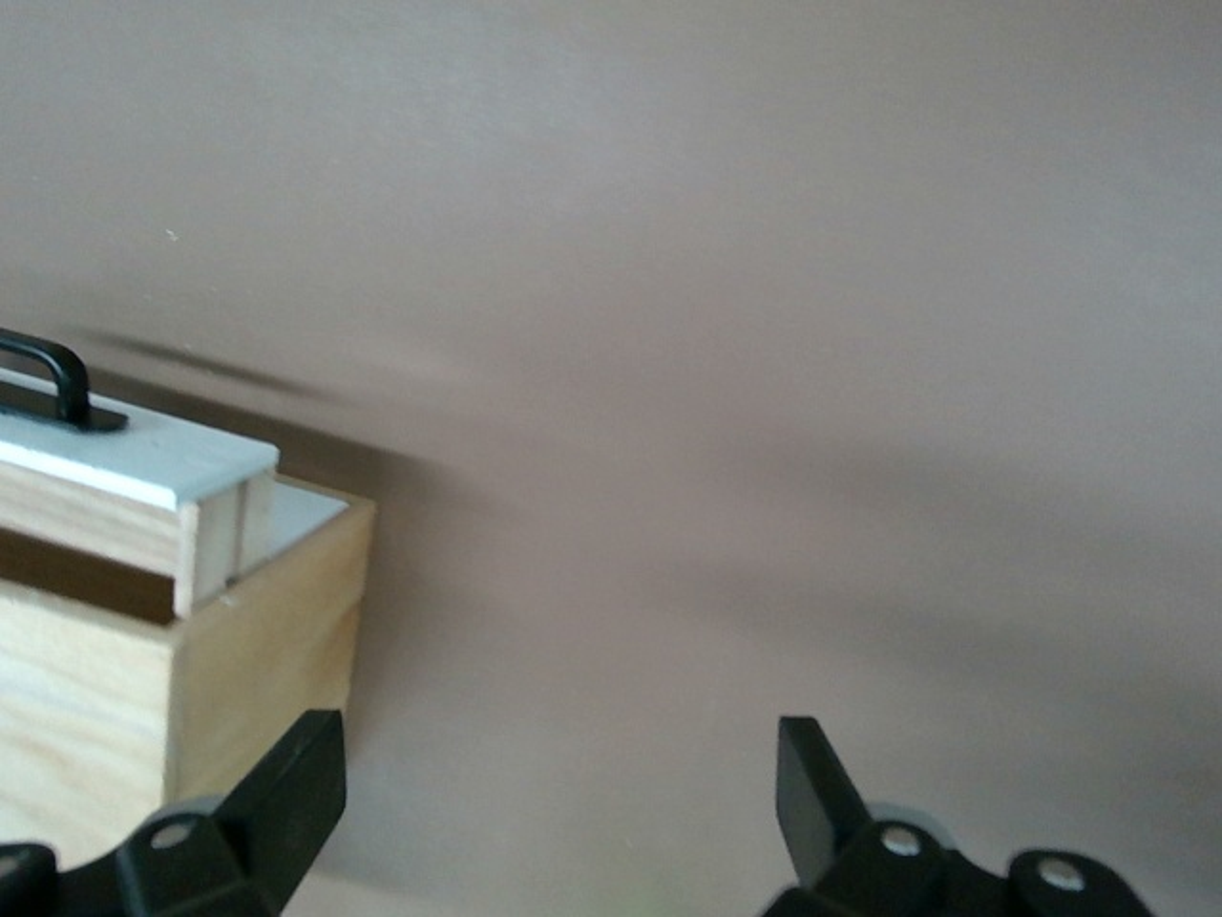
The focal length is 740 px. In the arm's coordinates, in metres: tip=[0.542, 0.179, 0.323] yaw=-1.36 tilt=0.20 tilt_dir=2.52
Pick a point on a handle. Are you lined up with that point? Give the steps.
Handle: at (69, 409)
Going straight down, the gripper lands at: (666, 430)
Gap right in the picture ~ -0.278 m
Gap up in the picture ~ 0.039 m
Picture right, in the arm's axes = (cos(yaw), sin(yaw)) = (cos(-1.36), sin(-1.36)) = (0.209, -0.978)
Picture up, in the arm's axes = (-sin(yaw), cos(yaw)) = (0.978, 0.209)
Move = gap right * picture right + gap up * picture up = -0.278 * (0.209, -0.978) + 0.039 * (0.978, 0.209) = (-0.020, 0.280) m
Goal = tip + move = (0.542, 0.179) + (-0.020, 0.280) = (0.522, 0.459) m
Distance to move = sqrt((-0.020)**2 + 0.280**2) = 0.281 m
Lined up (within 0.02 m)? 0.281 >= 0.02, so no
